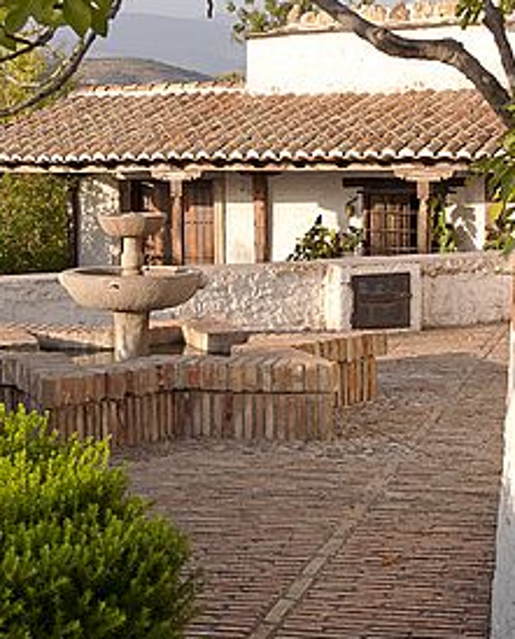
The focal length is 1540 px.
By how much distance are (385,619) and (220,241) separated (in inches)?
831

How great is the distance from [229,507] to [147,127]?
60.8 ft

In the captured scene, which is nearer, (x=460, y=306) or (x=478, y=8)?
(x=478, y=8)

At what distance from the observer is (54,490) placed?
4.47m

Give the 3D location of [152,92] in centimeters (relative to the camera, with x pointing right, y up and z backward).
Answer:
(-210, 455, -3063)

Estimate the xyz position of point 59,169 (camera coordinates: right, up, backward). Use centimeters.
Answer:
(-352, 267, -2721)

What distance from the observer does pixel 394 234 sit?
1046 inches

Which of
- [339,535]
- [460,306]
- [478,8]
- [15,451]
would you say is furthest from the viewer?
[460,306]

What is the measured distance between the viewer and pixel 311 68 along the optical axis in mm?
29075

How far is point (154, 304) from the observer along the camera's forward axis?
1346 cm

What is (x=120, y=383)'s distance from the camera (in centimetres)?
1208

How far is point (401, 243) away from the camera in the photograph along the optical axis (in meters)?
26.5

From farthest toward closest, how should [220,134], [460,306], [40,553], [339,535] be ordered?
[220,134], [460,306], [339,535], [40,553]

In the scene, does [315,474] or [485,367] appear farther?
[485,367]

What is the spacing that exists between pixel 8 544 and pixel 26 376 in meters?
7.93

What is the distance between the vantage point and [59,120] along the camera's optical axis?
2913 centimetres

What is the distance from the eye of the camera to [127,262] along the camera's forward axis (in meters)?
13.6

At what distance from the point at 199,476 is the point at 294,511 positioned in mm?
1339

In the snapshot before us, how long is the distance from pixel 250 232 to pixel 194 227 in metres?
1.28

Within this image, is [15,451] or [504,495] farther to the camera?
[504,495]

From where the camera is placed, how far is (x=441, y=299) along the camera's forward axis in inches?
803

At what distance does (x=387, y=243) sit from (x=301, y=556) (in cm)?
1811

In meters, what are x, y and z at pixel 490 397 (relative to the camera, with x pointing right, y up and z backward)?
(2.13, -0.71, -14.27)
